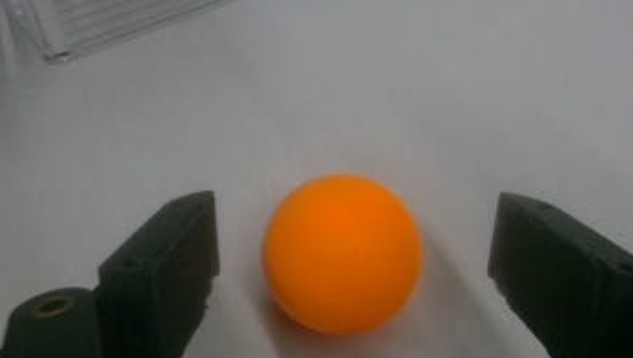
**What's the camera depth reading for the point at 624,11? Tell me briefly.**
185 mm or so.

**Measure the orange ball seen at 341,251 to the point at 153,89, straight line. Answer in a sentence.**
My estimate is 124 mm.

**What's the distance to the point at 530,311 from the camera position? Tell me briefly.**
About 80 mm from the camera.

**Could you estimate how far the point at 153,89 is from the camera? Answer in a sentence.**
The depth is 169 mm.

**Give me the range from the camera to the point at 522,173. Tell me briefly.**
Approximately 140 mm.

